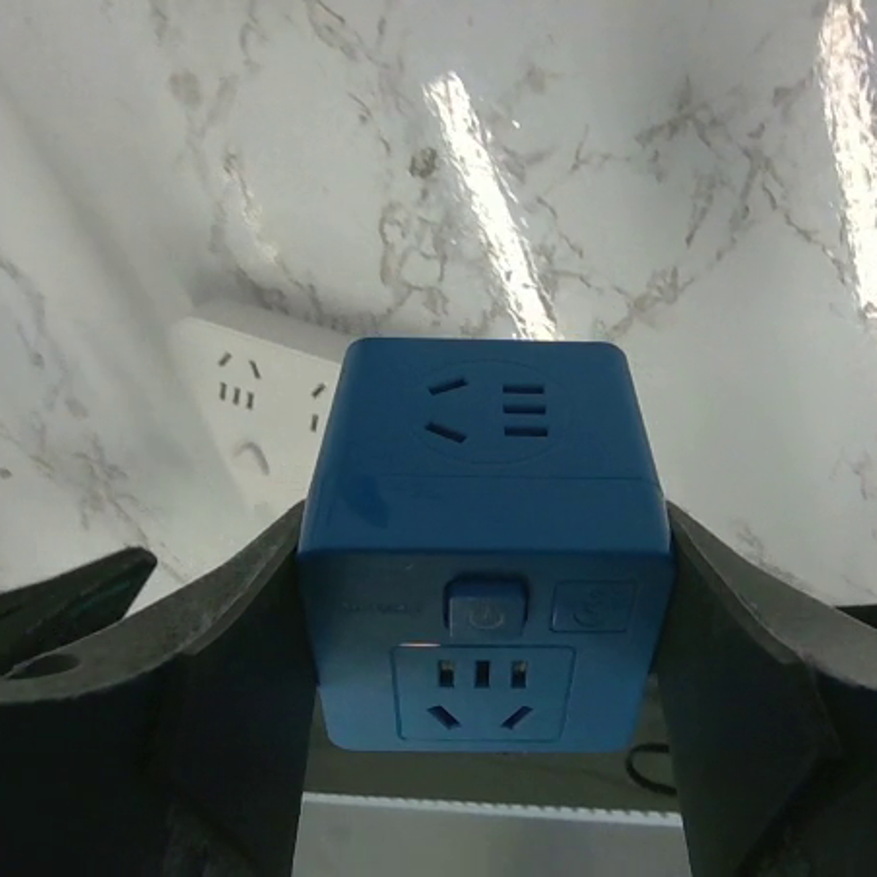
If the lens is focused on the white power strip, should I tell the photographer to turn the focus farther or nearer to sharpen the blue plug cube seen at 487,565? nearer
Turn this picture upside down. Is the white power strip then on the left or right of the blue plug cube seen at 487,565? right
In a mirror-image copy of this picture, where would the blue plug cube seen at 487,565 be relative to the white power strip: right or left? left
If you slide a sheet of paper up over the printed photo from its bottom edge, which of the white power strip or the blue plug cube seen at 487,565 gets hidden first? the blue plug cube
